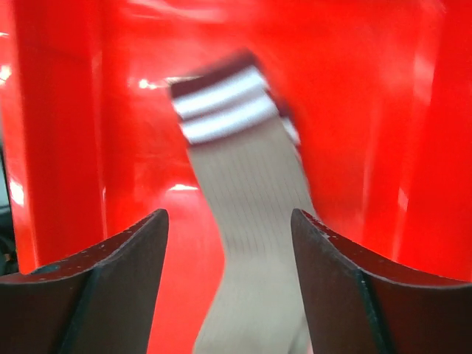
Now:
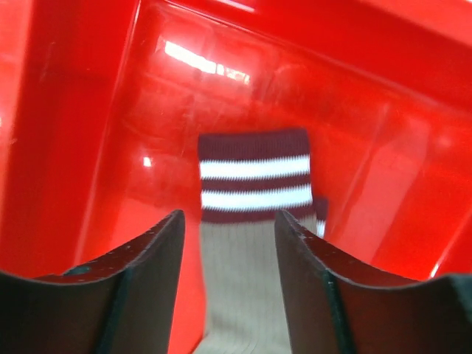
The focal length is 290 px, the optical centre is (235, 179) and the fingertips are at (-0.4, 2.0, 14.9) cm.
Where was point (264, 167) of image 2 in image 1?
[227, 91]
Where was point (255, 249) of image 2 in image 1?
[244, 170]
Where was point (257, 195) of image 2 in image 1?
[228, 115]
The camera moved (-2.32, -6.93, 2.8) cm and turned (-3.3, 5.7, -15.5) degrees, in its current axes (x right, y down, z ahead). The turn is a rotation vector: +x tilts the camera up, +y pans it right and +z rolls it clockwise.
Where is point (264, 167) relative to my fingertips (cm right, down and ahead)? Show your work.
Same point in image 1: (227, 91)
Lens distortion: small
Without the rotation = (227, 91) rotated by (3.3, -5.7, 15.5) degrees = (225, 69)
Parallax in y = 69 - 167 = -98 px
Pixels from centre = 69 - 179 = -110 px
Depth = (focal length * move down - pixels from centre * move ahead) / parallax = (290 * (-6.93) - (-110) * 2.8) / (-98) = (-2009.7 - (-308)) / (-98) = -1701.7 / (-98) = 17.4 cm
Right of the camera = (x - centre x) * depth / focal length = (264 - 235) * 17.4 / 290 = 1.7 cm
Down from the camera = (y - centre y) * depth / focal length = (167 - 179) * 17.4 / 290 = -0.7 cm
Offset = (right, down, depth) - fingertips = (1.7, -0.7, 17.4) - (-0.4, 2.0, 14.9) = (2.1, -2.7, 2.5) cm
Between the fingers? no
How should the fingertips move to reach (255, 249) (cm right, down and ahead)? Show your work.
Same point in image 1: (244, 170)
Lens distortion: small
Without the rotation = (244, 170) rotated by (3.3, -5.7, 15.5) degrees = (220, 152)
Parallax in y = 152 - 249 = -97 px
Pixels from centre = 152 - 179 = -27 px
Depth = (focal length * move down - pixels from centre * move ahead) / parallax = (290 * (-6.93) - (-27) * 2.8) / (-97) = (-2009.7 - (-75.6)) / (-97) = -1934.1 / (-97) = 19.9 cm
Right of the camera = (x - centre x) * depth / focal length = (255 - 235) * 19.9 / 290 = 1.4 cm
Down from the camera = (y - centre y) * depth / focal length = (249 - 179) * 19.9 / 290 = 4.8 cm
Offset = (right, down, depth) - fingertips = (1.4, 4.8, 19.9) - (-0.4, 2.0, 14.9) = (1.8, 2.8, 5.0) cm
Between the fingers? no
